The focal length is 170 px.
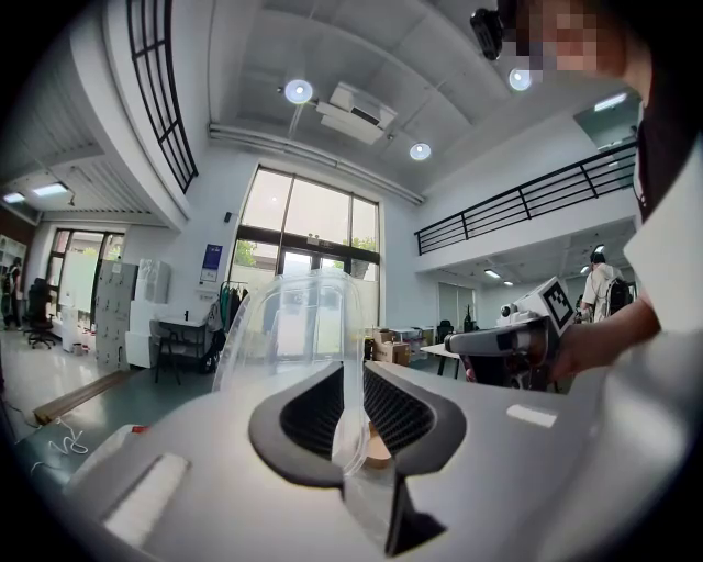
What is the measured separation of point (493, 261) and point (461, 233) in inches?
45.71

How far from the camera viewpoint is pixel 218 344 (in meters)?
2.149

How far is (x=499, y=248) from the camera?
2.727 meters

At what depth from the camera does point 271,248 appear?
326.4 cm

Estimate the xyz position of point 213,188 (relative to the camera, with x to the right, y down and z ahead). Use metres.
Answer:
(-2.793, -1.874, 2.539)

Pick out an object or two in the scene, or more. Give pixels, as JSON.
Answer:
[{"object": "clear plastic cup", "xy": [288, 330]}]

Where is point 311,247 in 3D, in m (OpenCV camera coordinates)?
(-0.888, -0.734, 3.653)

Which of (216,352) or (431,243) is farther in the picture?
(431,243)

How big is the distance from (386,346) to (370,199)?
160.99 inches

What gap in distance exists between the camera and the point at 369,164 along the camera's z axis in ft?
13.877

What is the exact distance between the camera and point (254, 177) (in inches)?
123.92

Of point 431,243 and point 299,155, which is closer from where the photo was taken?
point 299,155

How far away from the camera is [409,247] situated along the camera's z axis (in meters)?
4.804

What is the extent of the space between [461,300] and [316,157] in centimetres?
704.9

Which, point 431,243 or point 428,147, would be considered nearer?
point 428,147

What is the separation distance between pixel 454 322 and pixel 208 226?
25.165 ft

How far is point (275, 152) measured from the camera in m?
3.117

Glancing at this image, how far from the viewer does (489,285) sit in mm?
5506
